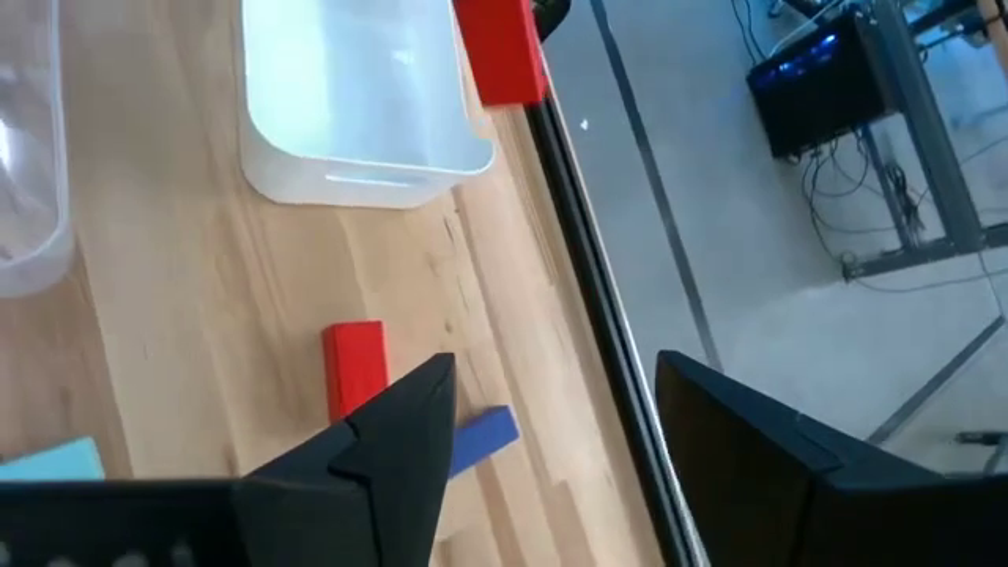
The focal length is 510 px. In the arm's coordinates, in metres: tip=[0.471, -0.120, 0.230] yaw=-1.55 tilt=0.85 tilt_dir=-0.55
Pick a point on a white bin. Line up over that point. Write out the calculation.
White bin: at (358, 139)
Where the gripper would land: (321, 424)
Offset right in the image: about -0.001 m
Offset up in the image: about 0.191 m
Image right, in the arm's axes = (cos(yaw), sin(yaw)) = (cos(-1.55), sin(-1.55)) = (0.021, -1.000)
Image up, in the arm's axes = (-sin(yaw), cos(yaw)) = (1.000, 0.021)
Move = offset right * image right + offset up * image up = -0.001 * (0.021, -1.000) + 0.191 * (1.000, 0.021) = (0.191, 0.005) m
New position = tip + move = (0.471, -0.120) + (0.191, 0.005) = (0.662, -0.115) m
Distance to move = sqrt(0.191^2 + 0.005^2) = 0.191 m
Lined up before moving (within 0.02 m)? 0.191 >= 0.02, so no
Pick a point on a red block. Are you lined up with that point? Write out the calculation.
Red block: at (352, 339)
Where the gripper would land: (321, 424)
Offset right in the image: about 0.004 m
Offset up in the image: about 0.046 m
Image right, in the arm's axes = (cos(yaw), sin(yaw)) = (cos(-1.55), sin(-1.55)) = (0.021, -1.000)
Image up, in the arm's axes = (-sin(yaw), cos(yaw)) = (1.000, 0.021)
Move = offset right * image right + offset up * image up = 0.004 * (0.021, -1.000) + 0.046 * (1.000, 0.021) = (0.046, -0.003) m
New position = tip + move = (0.471, -0.120) + (0.046, -0.003) = (0.517, -0.123) m
Distance to move = sqrt(0.046^2 + (-0.003)^2) = 0.046 m
Lined up (within 0.02 m)? 0.046 >= 0.02, so no
